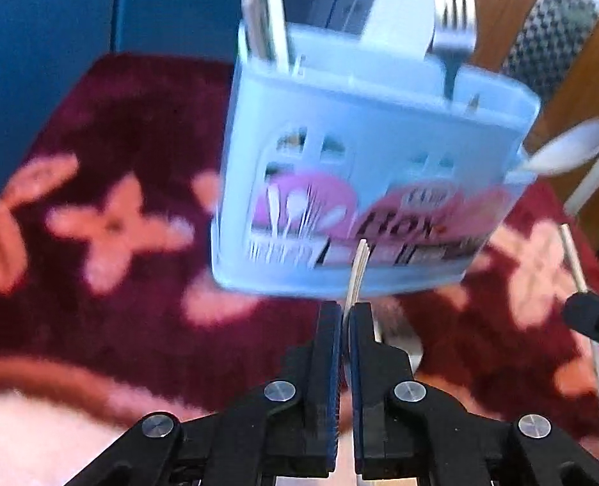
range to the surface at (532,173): 21.3 cm
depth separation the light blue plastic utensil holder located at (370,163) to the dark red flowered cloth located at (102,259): 4.7 cm
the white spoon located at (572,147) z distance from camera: 20.1 cm
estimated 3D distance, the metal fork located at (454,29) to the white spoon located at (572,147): 10.6 cm
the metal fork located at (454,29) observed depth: 19.4 cm
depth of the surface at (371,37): 150.5 cm
